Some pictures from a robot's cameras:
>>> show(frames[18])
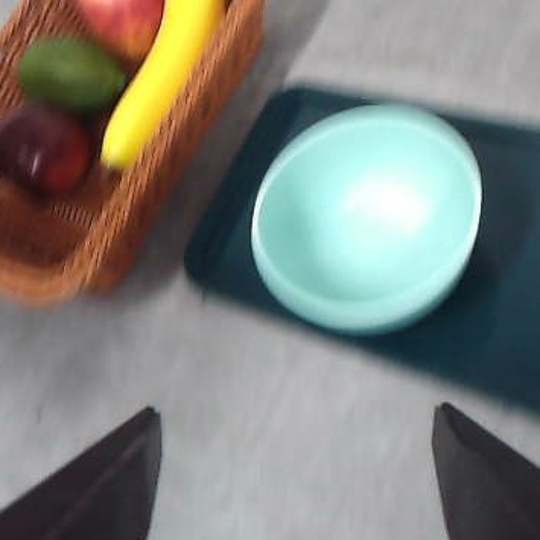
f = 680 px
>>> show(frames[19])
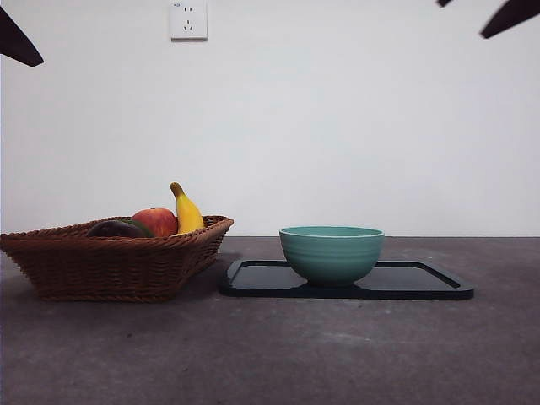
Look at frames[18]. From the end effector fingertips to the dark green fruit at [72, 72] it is 41.7 centimetres.
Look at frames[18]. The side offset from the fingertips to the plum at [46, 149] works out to 16.4 centimetres left.
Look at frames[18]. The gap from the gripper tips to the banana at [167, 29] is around 40.6 centimetres.
